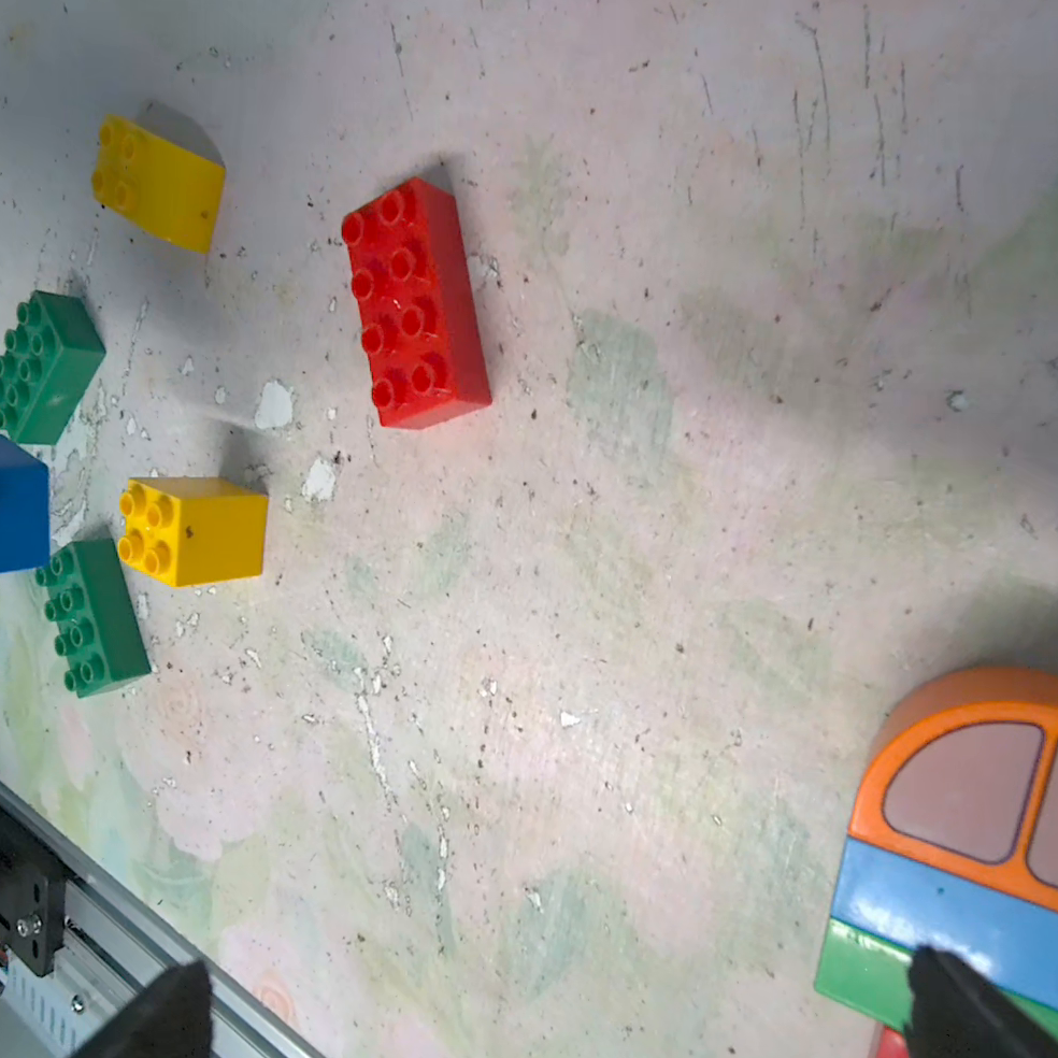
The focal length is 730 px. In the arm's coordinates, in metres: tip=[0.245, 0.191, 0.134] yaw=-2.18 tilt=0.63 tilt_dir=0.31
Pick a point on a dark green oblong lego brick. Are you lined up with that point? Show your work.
Dark green oblong lego brick: at (866, 962)
Going straight down, the gripper lands at: (768, 730)
Offset right in the image ≈ 0.030 m
Offset up in the image ≈ -0.038 m
Image right, in the arm's axes = (cos(yaw), sin(yaw)) = (cos(-2.18), sin(-2.18)) = (-0.572, -0.820)
Image up, in the arm's axes = (-sin(yaw), cos(yaw)) = (0.820, -0.572)
Move = offset right × image right + offset up × image up = 0.030 × (-0.572, -0.820) + (-0.038) × (0.820, -0.572) = (-0.048, -0.003) m
Goal = tip + move = (0.245, 0.191) + (-0.048, -0.003) = (0.197, 0.188) m
Length of the move = √((-0.048)² + (-0.003)²) = 0.048 m
Lined up (within 0.02 m)? 0.048 ≥ 0.02, so no
